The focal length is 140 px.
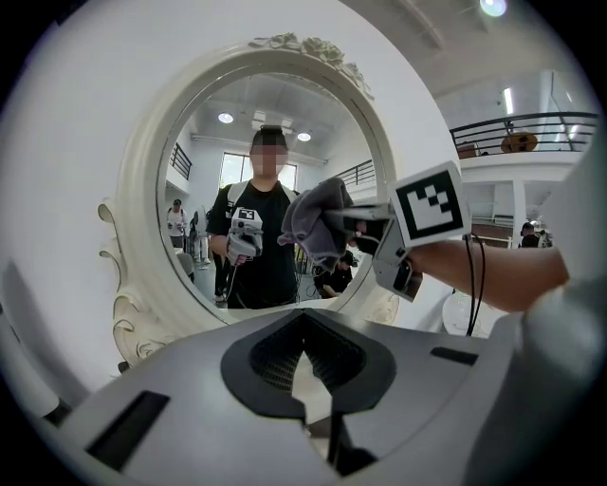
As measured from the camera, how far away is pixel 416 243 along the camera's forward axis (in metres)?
0.114

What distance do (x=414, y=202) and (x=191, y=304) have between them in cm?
29.6

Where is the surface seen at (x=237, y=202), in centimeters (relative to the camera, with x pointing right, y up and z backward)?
(-30.5, 18.0, -62.1)

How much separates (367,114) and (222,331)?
464 millimetres

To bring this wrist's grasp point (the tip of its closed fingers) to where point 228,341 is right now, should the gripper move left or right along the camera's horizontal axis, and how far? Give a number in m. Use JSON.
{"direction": "left", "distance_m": 0.047}

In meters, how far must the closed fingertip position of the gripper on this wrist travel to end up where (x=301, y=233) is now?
0.128

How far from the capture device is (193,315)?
0.515 ft

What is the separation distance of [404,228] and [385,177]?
0.871ft

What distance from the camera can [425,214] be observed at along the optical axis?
104 mm

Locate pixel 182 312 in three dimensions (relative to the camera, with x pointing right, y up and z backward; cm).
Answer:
(-16.0, -9.6, -14.6)

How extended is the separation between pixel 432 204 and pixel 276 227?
0.602 meters

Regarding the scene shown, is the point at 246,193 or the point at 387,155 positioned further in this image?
the point at 246,193

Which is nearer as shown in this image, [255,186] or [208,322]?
[208,322]

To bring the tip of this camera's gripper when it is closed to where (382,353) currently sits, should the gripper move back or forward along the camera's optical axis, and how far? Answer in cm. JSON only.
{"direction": "back", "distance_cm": 6.1}

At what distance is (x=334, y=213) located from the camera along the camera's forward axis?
0.204 m

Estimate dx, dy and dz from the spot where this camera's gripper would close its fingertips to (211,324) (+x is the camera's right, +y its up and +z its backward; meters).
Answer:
(-0.146, -0.071, -0.066)

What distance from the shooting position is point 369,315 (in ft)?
1.024

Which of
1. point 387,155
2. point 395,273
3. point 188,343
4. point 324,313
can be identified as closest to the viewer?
point 188,343

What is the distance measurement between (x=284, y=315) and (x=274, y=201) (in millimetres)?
633

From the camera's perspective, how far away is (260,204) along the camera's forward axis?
641mm

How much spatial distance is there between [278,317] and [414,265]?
16.9 cm

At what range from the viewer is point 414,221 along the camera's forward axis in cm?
11.2

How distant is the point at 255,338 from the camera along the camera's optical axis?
0.212 feet

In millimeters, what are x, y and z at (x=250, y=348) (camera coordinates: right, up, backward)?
(-24, -51, -56)

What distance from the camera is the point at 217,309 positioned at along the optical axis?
21.0 centimetres

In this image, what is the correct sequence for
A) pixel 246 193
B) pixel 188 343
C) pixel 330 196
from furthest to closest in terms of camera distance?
pixel 246 193, pixel 330 196, pixel 188 343

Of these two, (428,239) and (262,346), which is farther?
(428,239)
